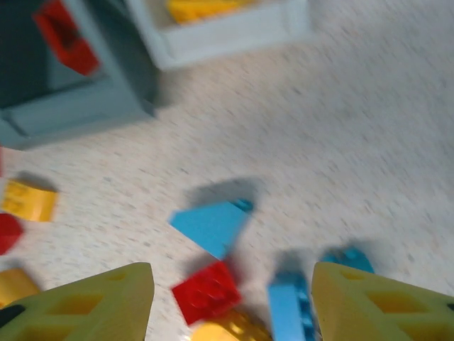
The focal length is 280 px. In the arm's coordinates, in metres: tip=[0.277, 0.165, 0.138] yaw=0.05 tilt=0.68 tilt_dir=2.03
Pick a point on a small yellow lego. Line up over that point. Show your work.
Small yellow lego: at (234, 326)
Spot straight below the gripper: (282, 243)
Gap right in the image ≈ -0.030 m
Gap up in the image ≈ -0.054 m
Image right, in the arm's axes = (cos(yaw), sin(yaw)) = (cos(0.05), sin(0.05)) = (0.999, 0.050)
Image up, in the arm's axes = (-sin(yaw), cos(yaw)) = (-0.050, 0.999)
Move = gap right × image right + gap up × image up = -0.030 × (0.999, 0.050) + (-0.054) × (-0.050, 0.999) = (-0.027, -0.055) m
Target = tip + move = (0.277, 0.165) + (-0.027, -0.055) = (0.250, 0.110) m
Distance to move = √((-0.027)² + (-0.055)²) = 0.061 m
Lined up before the move (within 0.02 m)? 0.061 ≥ 0.02, so no
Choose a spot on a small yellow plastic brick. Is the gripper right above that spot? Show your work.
Small yellow plastic brick: at (25, 202)
Spot straight below the gripper: (282, 243)
Gap right in the image ≈ -0.245 m
Gap up in the image ≈ 0.036 m
Image right, in the arm's axes = (cos(yaw), sin(yaw)) = (cos(0.05), sin(0.05)) = (0.999, 0.050)
Image up, in the arm's axes = (-sin(yaw), cos(yaw)) = (-0.050, 0.999)
Move = gap right × image right + gap up × image up = -0.245 × (0.999, 0.050) + 0.036 × (-0.050, 0.999) = (-0.247, 0.024) m
Target = tip + move = (0.277, 0.165) + (-0.247, 0.024) = (0.030, 0.189) m
Distance to move = √((-0.247)² + 0.024²) = 0.248 m
Lined up (within 0.02 m)? 0.248 ≥ 0.02, so no
